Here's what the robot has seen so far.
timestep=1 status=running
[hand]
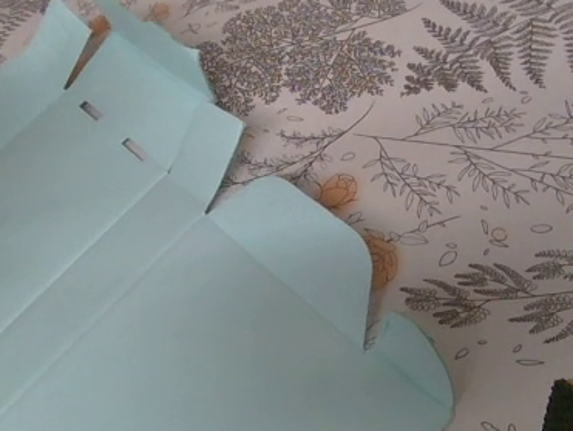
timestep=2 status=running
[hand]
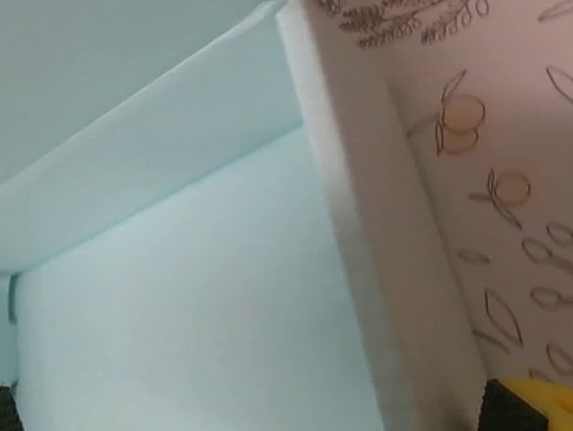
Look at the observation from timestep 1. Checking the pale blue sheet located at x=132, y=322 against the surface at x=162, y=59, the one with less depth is the pale blue sheet located at x=132, y=322.
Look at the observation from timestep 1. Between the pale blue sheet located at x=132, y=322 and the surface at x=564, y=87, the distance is 0.23 m.
